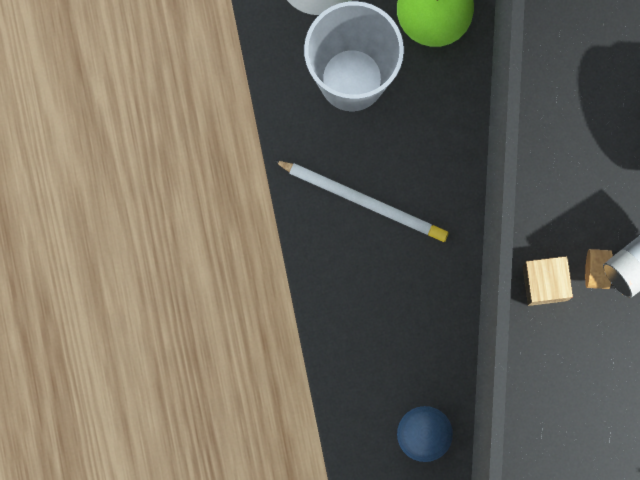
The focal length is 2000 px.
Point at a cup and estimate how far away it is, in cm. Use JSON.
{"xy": [353, 54], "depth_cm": 159.8}
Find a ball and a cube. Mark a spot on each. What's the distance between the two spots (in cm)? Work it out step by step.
Ball: pixel (424, 434), depth ≈ 152.0 cm
Cube: pixel (547, 281), depth ≈ 154.3 cm
Offset across the image ≈ 15.1 cm
Depth offset = 154.3 − 152.0 = 2.3 cm
Total distance = √(offset across the image² + depth offset²) = √(15.1² + 2.3²) = 15.3 cm
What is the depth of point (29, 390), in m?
2.424
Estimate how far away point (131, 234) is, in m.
2.448
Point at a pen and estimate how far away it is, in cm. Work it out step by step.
Pixel: (365, 201)
Opposite edges: (274, 160), (446, 237)
Span in pixels = √((446 − 274)² + (237 − 160)²) = 188 px
True span ≈ 14.9 cm
Distance = focal length × true span / span in pixels = 2000 × 14.9 / 188 = 158.5 cm
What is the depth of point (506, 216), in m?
1.413
